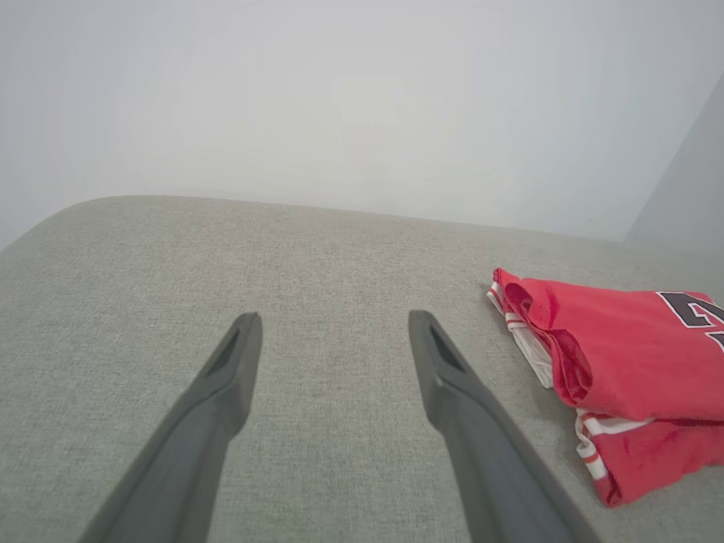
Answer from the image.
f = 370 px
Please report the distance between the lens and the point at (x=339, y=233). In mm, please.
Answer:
399 mm.
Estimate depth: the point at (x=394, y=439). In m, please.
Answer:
0.220 m.
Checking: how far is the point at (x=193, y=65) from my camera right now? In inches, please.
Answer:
19.8 in.
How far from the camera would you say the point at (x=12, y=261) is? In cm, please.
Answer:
30.4 cm.
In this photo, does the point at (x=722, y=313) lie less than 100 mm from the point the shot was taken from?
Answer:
No.
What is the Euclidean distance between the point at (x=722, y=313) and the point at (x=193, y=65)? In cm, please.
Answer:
67.0 cm.
